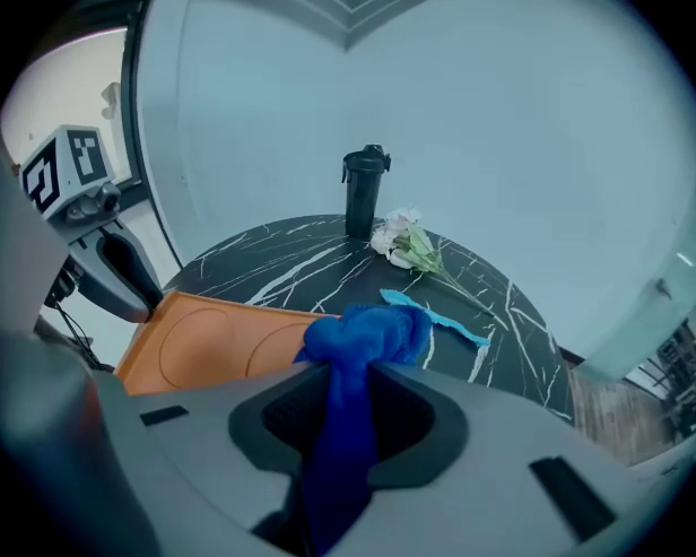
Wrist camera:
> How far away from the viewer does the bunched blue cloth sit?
10.8 centimetres
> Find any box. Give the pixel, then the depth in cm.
x=216, y=346, 12.3 centimetres
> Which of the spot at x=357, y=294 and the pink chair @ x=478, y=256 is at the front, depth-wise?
Not in view
